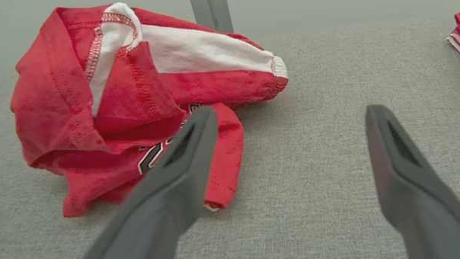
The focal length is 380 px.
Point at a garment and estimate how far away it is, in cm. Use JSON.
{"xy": [122, 66], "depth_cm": 24.4}
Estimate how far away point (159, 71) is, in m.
0.273
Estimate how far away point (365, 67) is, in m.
0.384
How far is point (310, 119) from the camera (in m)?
0.318
